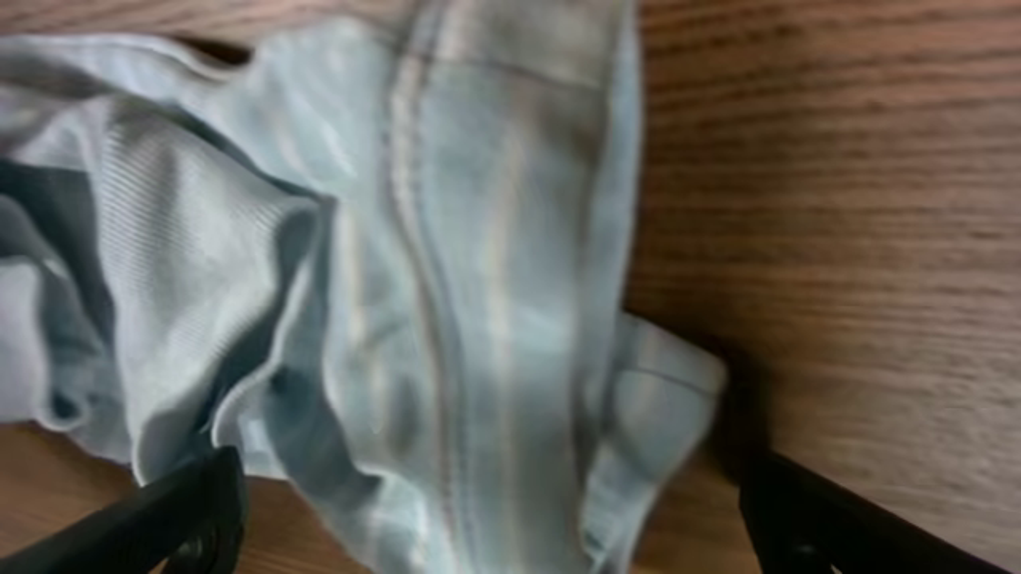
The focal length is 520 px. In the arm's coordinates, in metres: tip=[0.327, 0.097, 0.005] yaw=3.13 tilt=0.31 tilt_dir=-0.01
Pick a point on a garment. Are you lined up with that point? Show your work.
Garment: at (316, 225)
Where the gripper would land: (504, 475)
Gap right in the picture ≈ -0.040 m
Gap up in the picture ≈ 0.042 m
Picture right, in the arm's axes = (cos(yaw), sin(yaw)) = (cos(3.13), sin(3.13)) = (-1.000, 0.012)
Picture up, in the arm's axes = (-sin(yaw), cos(yaw)) = (-0.012, -1.000)
Move = gap right × picture right + gap up × picture up = -0.040 × (-1.000, 0.012) + 0.042 × (-0.012, -1.000) = (0.039, -0.042) m
Target = tip + move = (0.327, 0.097) + (0.039, -0.042) = (0.366, 0.055) m
Distance to move = √(0.039² + (-0.042)²) = 0.057 m
Lined up (within 0.02 m)? 0.057 ≥ 0.02, so no
